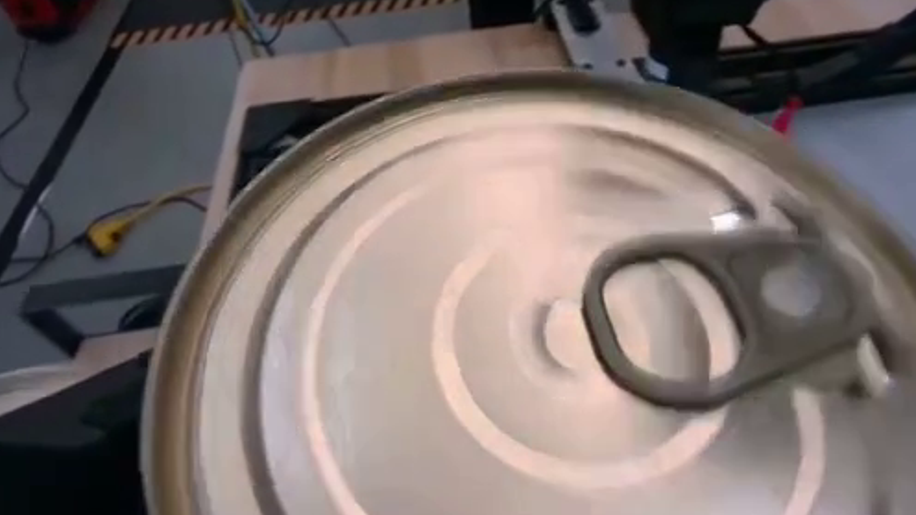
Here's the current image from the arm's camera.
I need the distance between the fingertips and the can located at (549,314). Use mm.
35 mm

